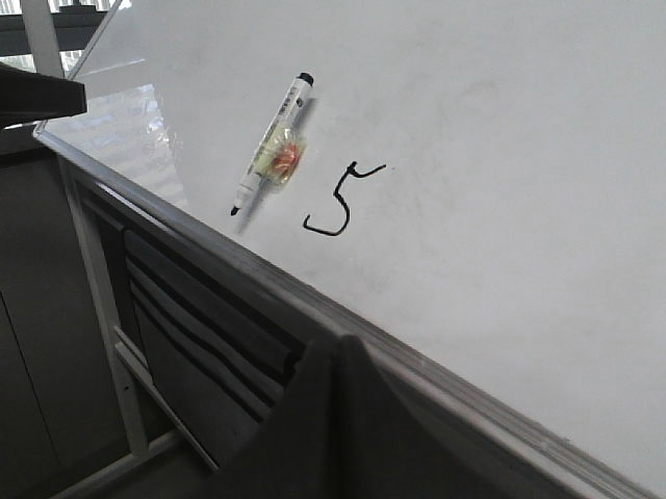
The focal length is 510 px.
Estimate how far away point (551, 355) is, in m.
0.256
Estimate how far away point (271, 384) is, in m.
0.474
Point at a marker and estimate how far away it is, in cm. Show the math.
Pixel: (295, 101)
Opposite edges: (232, 215), (308, 74)
Span in pixels = √((308 - 232)² + (215 - 74)²) = 160 px
Actual span ≈ 13.1 cm
Depth = focal length · actual span / span in pixels = 510 · 13.1 / 160 = 41.8 cm
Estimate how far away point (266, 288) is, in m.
0.382
